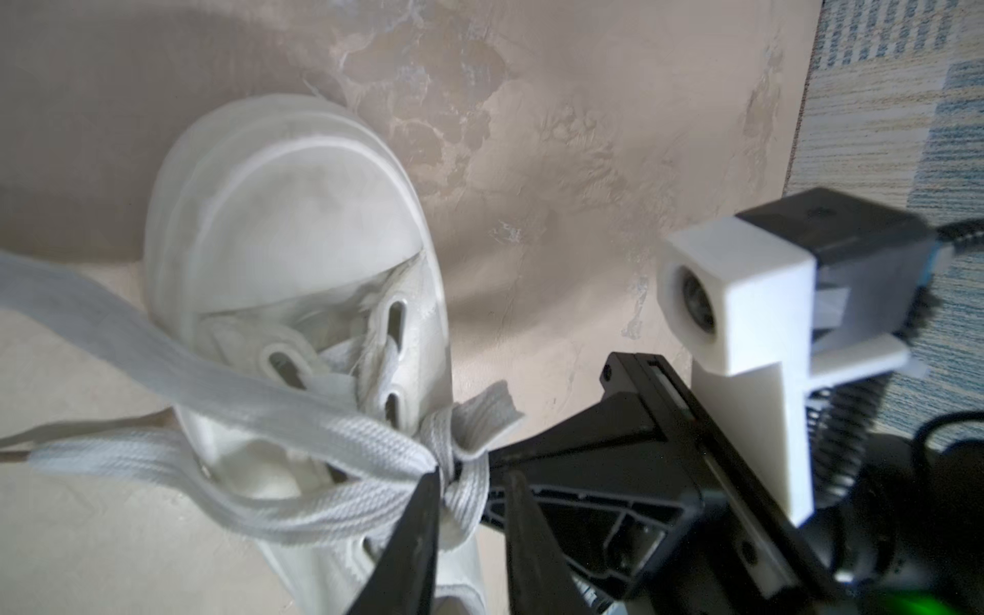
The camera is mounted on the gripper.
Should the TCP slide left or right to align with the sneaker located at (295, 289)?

left

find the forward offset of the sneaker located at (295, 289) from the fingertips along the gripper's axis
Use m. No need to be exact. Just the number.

0.03

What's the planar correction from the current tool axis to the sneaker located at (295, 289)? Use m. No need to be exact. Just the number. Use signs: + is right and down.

[-0.05, -0.04]

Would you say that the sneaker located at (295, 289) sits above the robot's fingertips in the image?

yes

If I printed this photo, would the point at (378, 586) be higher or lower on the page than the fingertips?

lower

